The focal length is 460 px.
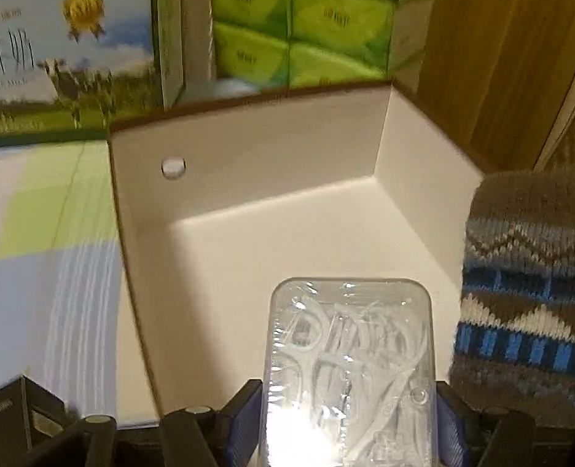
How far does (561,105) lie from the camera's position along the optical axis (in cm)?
75.8

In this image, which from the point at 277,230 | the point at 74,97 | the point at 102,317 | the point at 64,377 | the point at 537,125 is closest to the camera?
the point at 64,377

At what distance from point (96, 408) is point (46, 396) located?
4.4 centimetres

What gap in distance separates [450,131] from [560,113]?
60.9 centimetres

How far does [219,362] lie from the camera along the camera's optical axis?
312 mm

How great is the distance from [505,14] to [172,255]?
60.1cm

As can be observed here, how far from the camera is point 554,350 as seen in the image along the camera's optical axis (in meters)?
0.16

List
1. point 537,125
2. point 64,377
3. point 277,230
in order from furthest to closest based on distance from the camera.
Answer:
point 537,125, point 277,230, point 64,377

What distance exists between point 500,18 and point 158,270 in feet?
2.01

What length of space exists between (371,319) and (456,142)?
0.769ft

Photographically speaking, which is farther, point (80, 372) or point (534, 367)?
point (80, 372)

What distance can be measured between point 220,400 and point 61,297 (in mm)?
167

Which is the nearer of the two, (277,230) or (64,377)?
(64,377)

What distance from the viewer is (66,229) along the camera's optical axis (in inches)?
15.83

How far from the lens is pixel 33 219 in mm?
410

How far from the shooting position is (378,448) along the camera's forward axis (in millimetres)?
116

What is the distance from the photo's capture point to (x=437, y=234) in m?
0.37

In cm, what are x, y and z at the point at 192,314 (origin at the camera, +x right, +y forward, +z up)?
(-7.3, 33.9, -6.0)

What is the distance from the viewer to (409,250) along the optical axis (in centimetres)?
39.4

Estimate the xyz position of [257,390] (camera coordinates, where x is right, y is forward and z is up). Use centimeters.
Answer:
(-1.0, 13.0, -4.6)

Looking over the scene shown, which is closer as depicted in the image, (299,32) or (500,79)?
(299,32)

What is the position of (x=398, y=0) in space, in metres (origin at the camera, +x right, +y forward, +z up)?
(0.099, 0.391, 0.226)

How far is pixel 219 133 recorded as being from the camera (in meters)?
0.36
